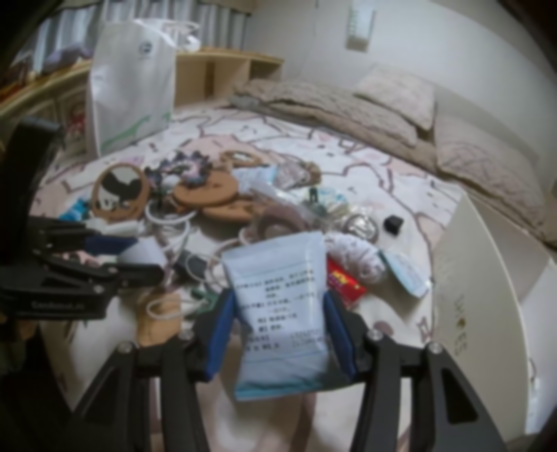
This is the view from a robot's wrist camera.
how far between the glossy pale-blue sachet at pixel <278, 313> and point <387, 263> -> 149 mm.
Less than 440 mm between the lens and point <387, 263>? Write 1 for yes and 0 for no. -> 1
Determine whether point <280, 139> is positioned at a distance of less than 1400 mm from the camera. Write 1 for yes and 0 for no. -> 1
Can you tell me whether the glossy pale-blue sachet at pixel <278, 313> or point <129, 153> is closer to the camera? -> The glossy pale-blue sachet at pixel <278, 313>.
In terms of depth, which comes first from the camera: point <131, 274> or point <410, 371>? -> Point <410, 371>.
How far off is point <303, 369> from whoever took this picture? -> 87 mm.
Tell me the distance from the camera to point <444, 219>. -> 369 mm.
